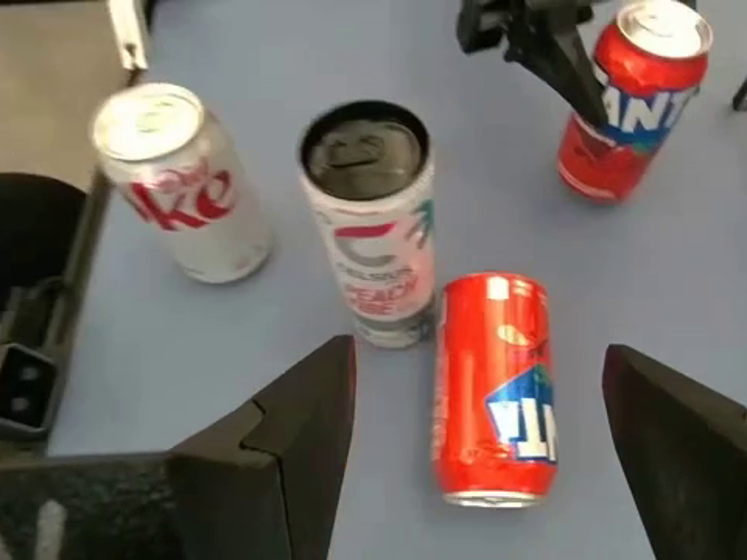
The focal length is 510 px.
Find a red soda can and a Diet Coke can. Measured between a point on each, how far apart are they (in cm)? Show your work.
Red soda can: pixel (494, 409), depth ≈ 24.5 cm
Diet Coke can: pixel (170, 162), depth ≈ 25.2 cm
Gap across the image ≈ 20.3 cm
Depth gap = 25.2 − 24.5 = 0.7 cm
Distance = √(gap across the image² + depth gap²) = √(20.3² + 0.7²) = 20.3 cm
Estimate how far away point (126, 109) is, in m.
0.26
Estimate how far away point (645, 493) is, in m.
0.09
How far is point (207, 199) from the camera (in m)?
0.28
